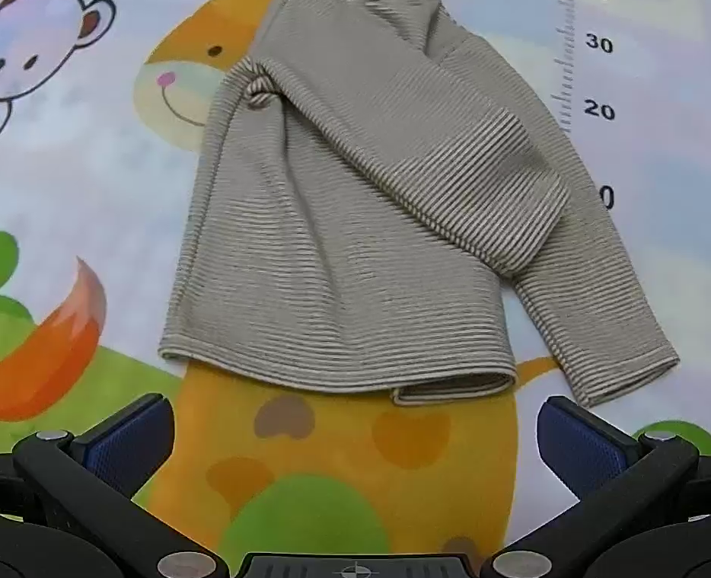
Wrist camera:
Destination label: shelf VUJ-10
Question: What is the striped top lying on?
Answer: It is lying on a mat printed with colourful cartoon animals.

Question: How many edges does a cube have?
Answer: A cube has twelve edges.

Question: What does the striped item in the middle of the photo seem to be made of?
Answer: It seems to be made of soft, ribbed fabric.

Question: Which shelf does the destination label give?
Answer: Shelf VUJ-10

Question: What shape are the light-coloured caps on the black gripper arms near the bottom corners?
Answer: Oval, like flattened circles

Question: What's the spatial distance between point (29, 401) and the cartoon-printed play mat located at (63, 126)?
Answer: ~9.9 inches

